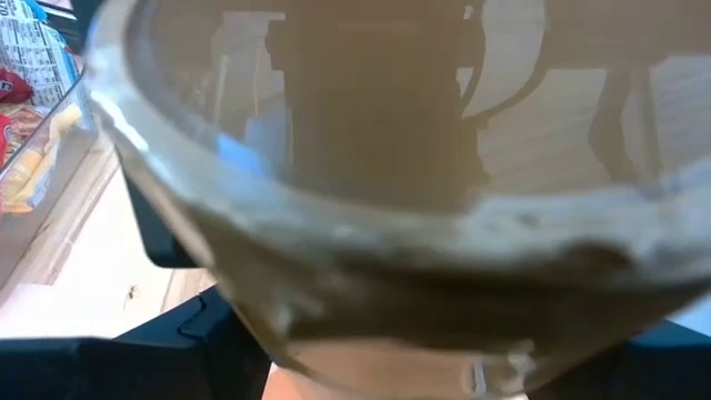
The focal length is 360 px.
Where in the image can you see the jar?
(388, 222)

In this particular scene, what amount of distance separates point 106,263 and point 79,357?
308mm

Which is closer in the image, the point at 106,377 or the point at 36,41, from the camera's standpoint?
the point at 106,377

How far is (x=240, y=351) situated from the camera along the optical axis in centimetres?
6.8

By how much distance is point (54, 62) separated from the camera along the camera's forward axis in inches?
12.10

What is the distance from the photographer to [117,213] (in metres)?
0.320

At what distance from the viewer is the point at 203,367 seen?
55 millimetres

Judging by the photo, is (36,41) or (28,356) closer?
(28,356)

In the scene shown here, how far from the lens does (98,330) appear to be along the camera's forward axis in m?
0.252

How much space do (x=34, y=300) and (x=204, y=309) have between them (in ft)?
0.907

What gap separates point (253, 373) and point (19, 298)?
0.916 ft

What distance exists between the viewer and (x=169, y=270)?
0.981 ft

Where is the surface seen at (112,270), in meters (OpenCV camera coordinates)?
(-0.195, 0.053, 0.284)

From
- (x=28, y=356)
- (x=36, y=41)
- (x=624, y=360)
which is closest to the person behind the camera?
(x=28, y=356)

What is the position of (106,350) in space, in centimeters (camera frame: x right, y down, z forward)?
(-2.5, 1.5, 3.6)

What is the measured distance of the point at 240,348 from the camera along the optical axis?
68 millimetres

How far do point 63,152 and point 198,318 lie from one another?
0.371 m

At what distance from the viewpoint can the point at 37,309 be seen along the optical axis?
0.249m
